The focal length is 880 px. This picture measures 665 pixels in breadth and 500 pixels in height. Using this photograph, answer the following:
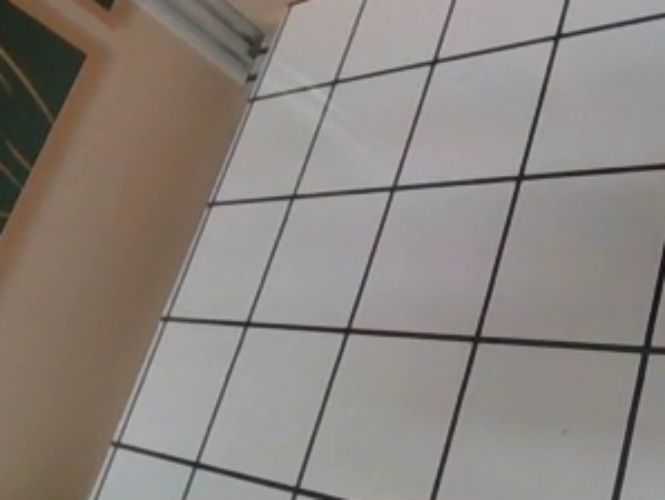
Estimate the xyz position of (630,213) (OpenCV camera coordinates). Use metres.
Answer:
(0.153, -0.019, 0.443)

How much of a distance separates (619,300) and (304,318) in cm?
22.4

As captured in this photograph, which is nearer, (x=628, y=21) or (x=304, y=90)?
(x=628, y=21)

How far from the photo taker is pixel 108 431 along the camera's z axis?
68.3cm

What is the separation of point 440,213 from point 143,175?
1.109 ft

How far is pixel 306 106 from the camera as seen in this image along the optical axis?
2.282 feet

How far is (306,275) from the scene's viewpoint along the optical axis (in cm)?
60.0

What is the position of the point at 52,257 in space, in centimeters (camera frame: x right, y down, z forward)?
(-22.2, 0.6, 72.3)

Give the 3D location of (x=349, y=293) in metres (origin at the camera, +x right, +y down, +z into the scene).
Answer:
(0.011, 0.028, 0.561)

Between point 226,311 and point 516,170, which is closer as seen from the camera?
point 516,170

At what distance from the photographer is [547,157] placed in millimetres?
498

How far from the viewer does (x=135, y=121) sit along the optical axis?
78.0 centimetres

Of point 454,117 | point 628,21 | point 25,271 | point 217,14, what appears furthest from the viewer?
point 217,14

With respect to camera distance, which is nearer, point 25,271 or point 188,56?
point 25,271

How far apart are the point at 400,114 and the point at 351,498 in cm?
26.5

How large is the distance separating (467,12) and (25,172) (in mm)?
365

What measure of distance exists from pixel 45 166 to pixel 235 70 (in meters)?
0.212

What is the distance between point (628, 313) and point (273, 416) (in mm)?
241

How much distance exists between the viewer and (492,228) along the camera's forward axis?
50.3 centimetres

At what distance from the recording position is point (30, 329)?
2.318 ft

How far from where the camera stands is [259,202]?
67.9 centimetres

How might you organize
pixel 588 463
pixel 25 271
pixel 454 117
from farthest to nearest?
pixel 25 271 → pixel 454 117 → pixel 588 463

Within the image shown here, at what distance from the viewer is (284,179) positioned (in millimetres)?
668
